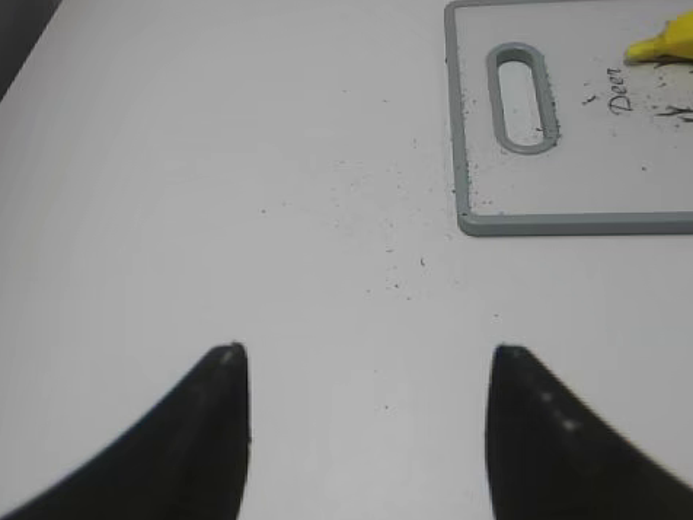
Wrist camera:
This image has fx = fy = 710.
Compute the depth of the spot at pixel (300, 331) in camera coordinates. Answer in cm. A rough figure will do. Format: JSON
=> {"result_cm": 39}
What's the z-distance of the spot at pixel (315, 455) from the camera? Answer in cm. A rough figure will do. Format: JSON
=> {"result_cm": 35}
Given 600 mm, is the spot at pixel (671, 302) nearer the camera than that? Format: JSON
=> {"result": true}
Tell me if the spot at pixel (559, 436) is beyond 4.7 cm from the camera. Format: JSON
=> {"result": true}
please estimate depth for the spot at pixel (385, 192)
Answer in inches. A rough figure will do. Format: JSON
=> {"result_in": 17}
